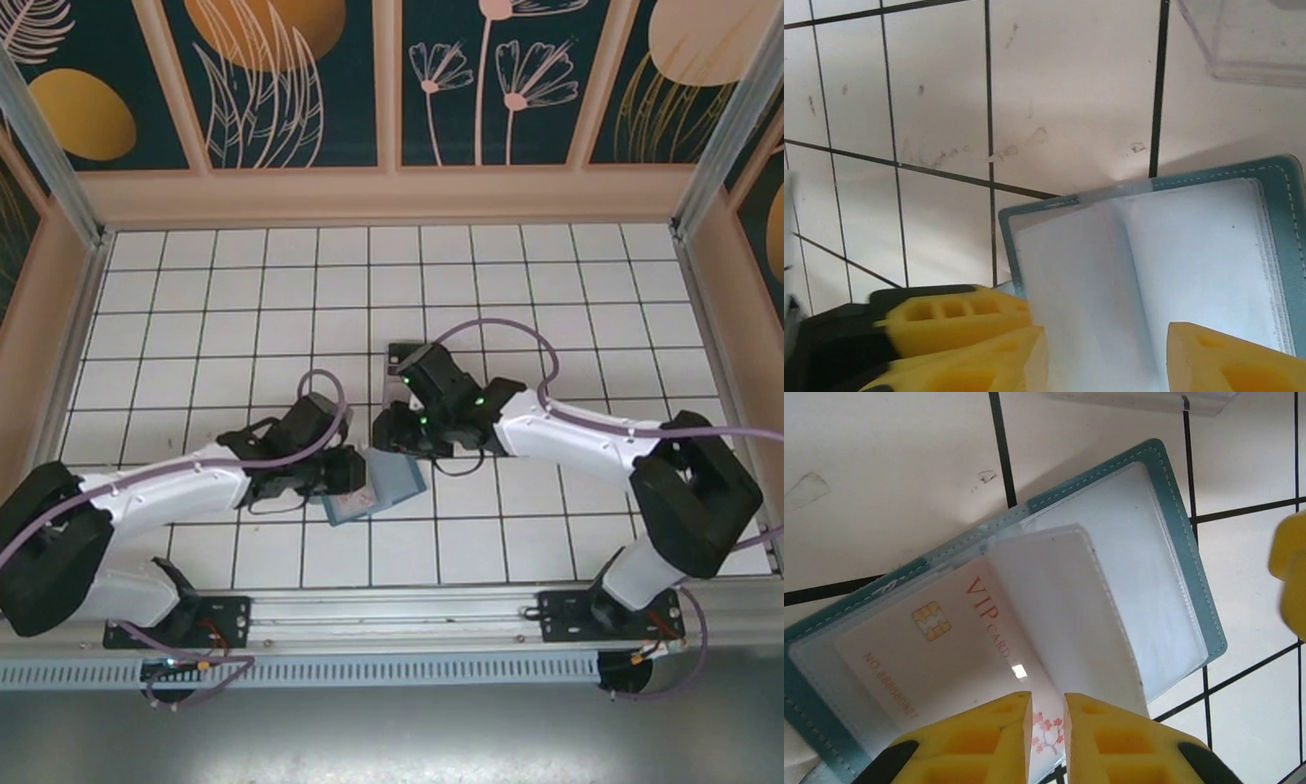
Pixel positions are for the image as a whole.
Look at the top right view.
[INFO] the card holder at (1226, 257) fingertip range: 63 millimetres.
